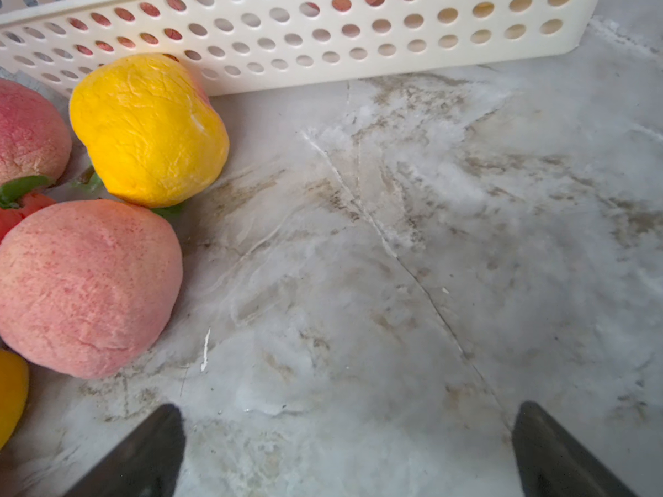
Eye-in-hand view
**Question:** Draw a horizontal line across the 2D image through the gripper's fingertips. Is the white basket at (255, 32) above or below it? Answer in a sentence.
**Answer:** The white basket at (255, 32) appears above the gripper's fingertips in the 2D image.

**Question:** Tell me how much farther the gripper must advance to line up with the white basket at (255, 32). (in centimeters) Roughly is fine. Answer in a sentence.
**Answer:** In the pointing direction, the distance still to close between the jaws and the white basket is 13 cm.

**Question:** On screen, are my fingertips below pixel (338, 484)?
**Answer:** No.

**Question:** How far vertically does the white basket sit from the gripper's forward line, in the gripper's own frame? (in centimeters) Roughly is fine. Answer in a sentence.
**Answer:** In the wrist camera image, the vertical offset of the white basket from the gripper's pointing line is 8 cm up.

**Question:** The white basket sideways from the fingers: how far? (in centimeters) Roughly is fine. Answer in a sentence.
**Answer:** The lateral shift required before the jaws line up with the white basket is 5 cm left.

